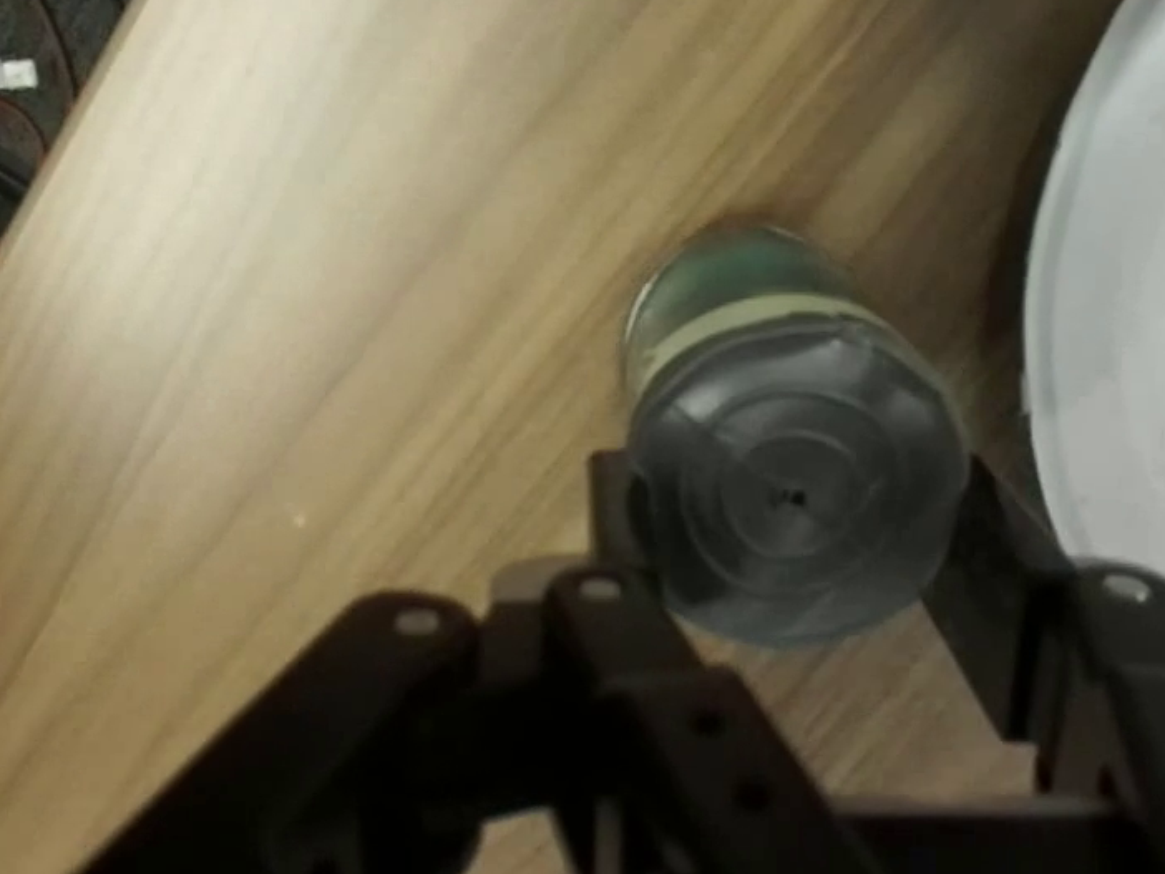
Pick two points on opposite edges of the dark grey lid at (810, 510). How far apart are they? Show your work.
Physical span ≈ 4.2 cm
Opposite edges: (769, 322), (838, 636)
Apparent span = √((838 − 769)² + (636 − 322)²) = 321 px
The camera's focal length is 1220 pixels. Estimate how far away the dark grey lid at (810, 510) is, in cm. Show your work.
Depth = focal length × physical span / apparent span = 1220 × 4.2 / 321 = 16.0 cm
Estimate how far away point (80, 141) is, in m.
0.218
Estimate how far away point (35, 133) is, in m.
1.292
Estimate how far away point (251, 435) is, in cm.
23.5
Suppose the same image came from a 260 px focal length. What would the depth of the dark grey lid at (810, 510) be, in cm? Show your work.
Depth = focal length × physical span / apparent span = 260 × 4.2 / 321 = 3.4 cm
